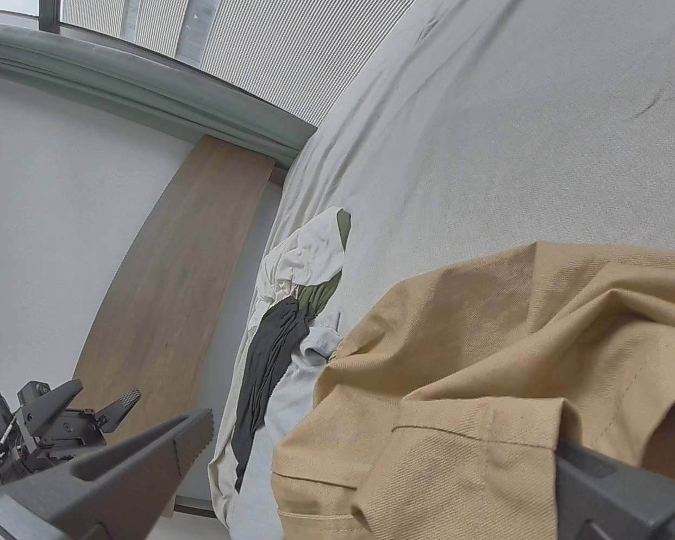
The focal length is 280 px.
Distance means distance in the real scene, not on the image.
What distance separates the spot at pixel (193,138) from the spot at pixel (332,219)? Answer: 119.7 cm.
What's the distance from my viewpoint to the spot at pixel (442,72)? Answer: 34.9 cm.
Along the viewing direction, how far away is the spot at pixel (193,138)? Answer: 124.8 cm.
